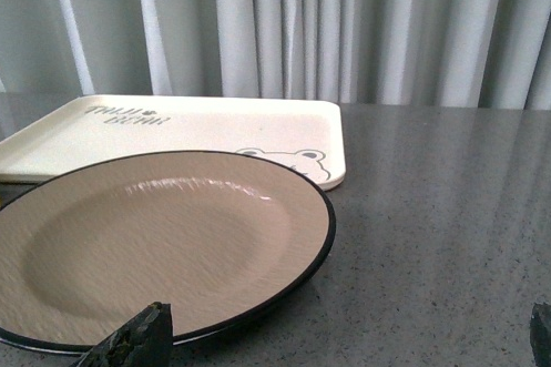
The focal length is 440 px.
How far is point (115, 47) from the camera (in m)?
0.697
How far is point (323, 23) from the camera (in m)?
0.641
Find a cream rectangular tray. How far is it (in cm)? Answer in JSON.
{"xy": [95, 129], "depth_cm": 58.1}
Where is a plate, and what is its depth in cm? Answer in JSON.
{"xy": [211, 234], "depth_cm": 32.4}
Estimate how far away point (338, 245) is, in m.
0.355
